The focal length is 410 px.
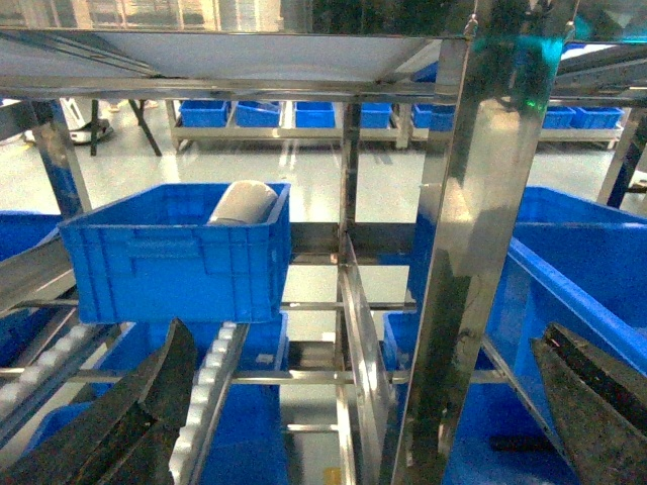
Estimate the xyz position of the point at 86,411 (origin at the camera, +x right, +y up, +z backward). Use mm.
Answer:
(-44, -29, -71)

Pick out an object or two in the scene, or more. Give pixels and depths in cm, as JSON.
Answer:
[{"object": "smaller blue crate", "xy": [177, 248], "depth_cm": 59.9}]

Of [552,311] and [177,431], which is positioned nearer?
[177,431]

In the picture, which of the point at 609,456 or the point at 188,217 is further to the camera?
the point at 188,217

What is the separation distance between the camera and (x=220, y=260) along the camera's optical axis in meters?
0.61

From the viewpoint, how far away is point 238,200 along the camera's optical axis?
0.90 m

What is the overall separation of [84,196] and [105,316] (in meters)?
0.50

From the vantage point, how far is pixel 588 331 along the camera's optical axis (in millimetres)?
375

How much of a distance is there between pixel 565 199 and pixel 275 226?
71.1cm

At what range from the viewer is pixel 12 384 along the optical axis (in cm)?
50.8

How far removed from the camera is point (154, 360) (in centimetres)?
8.3

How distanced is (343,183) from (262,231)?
41.3 centimetres

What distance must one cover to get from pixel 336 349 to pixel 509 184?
1.13 meters

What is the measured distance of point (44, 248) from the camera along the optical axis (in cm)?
89.7

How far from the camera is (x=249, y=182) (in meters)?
0.94

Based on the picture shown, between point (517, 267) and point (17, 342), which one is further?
point (17, 342)

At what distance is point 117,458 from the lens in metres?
0.07

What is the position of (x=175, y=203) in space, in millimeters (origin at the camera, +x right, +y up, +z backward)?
(-396, 115, -1013)
